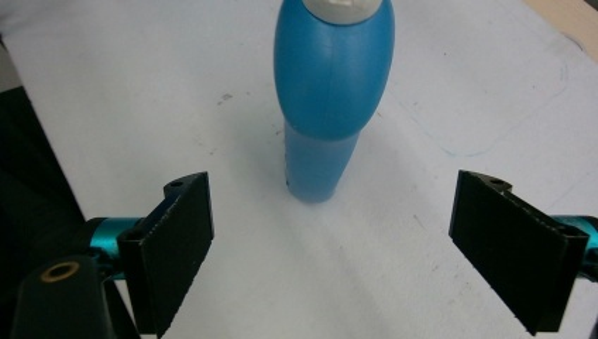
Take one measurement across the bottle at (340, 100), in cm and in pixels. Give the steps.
True size ≈ 4.6 cm
Opposite edges: (278, 100), (378, 100)
Size in pixels = 378 − 278 = 100 px
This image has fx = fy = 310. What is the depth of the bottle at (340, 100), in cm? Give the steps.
Depth = focal length × true size ÷ size in pixels = 310 × 4.6 ÷ 100 = 14.3 cm
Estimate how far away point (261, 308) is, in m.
0.244
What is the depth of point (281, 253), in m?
0.258
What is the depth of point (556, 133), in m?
0.296
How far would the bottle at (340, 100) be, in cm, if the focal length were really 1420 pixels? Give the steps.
Depth = focal length × true size ÷ size in pixels = 1420 × 4.6 ÷ 100 = 65.3 cm
